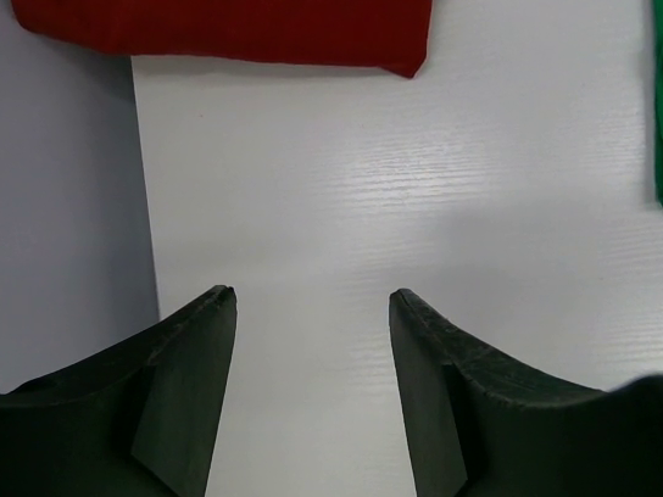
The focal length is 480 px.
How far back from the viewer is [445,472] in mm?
83

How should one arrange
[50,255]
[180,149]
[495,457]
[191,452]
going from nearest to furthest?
1. [495,457]
2. [191,452]
3. [50,255]
4. [180,149]

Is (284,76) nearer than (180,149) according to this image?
Yes

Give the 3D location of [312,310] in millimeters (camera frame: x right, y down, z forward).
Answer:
(-12, 40, 310)

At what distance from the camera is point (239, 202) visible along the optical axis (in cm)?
31.6

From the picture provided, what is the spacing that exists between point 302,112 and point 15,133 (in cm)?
16.9

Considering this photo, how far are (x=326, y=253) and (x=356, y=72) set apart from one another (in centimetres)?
11.4

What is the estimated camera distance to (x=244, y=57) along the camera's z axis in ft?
0.882

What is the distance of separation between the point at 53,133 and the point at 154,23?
0.331 ft

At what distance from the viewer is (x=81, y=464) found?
0.199ft

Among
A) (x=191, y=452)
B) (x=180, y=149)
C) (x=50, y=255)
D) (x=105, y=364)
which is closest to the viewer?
(x=105, y=364)

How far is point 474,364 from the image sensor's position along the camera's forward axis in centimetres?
8.5

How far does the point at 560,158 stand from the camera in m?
0.267

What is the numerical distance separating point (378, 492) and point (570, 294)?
0.570 feet

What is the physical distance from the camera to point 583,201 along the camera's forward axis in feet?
0.871

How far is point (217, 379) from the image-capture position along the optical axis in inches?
5.23

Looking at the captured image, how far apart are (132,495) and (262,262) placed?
242 millimetres

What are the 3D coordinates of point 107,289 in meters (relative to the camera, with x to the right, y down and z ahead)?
(-0.159, 0.029, 0.336)

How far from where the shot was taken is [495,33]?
0.269 m

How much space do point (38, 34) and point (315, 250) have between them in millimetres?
217

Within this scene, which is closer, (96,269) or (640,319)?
(640,319)

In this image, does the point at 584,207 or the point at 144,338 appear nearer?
the point at 144,338

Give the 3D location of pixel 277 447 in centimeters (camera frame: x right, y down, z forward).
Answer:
(-3.7, 13.6, 32.5)
